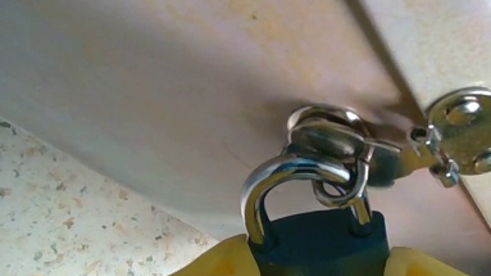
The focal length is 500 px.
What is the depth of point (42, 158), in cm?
13.0
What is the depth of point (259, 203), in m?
0.080
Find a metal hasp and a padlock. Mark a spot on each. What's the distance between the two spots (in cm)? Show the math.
Metal hasp: at (469, 134), depth ≈ 7.2 cm
Padlock: at (322, 259), depth ≈ 8.0 cm
Offset in the image plane ≈ 3.0 cm
Depth offset = 8.0 - 7.2 = 0.8 cm
Straight-line distance = √(offset in the image plane² + depth offset²) = √(3.0² + 0.8²) = 3.1 cm
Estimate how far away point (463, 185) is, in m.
0.102
